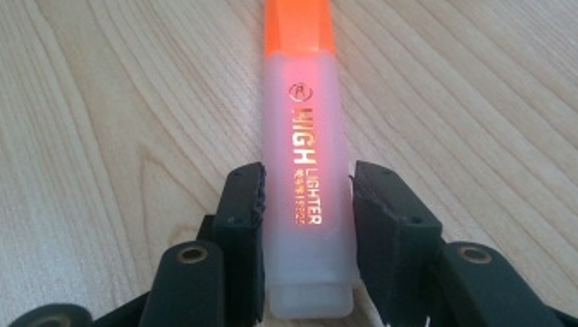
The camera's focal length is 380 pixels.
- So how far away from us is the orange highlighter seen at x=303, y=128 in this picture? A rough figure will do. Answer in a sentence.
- The distance between the lens and the orange highlighter seen at x=303, y=128 is 9 cm.
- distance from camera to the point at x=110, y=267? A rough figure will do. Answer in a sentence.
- The distance between the camera and the point at x=110, y=267 comes out to 11 cm.
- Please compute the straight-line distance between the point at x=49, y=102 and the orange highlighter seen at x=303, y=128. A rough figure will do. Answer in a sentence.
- From the point at x=49, y=102 to the orange highlighter seen at x=303, y=128 it is 10 cm.
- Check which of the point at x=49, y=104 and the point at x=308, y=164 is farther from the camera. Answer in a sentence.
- Comparing how far the point at x=49, y=104 and the point at x=308, y=164 are from the camera, the farther is the point at x=49, y=104.
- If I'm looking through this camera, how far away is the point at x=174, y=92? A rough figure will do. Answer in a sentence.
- The range from the camera to the point at x=174, y=92 is 13 cm.
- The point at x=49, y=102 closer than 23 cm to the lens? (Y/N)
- Y
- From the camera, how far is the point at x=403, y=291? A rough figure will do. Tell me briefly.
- The point at x=403, y=291 is at a depth of 7 cm.
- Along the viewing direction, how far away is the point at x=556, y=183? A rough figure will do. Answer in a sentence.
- From the viewpoint of this photo, the point at x=556, y=183 is 12 cm away.
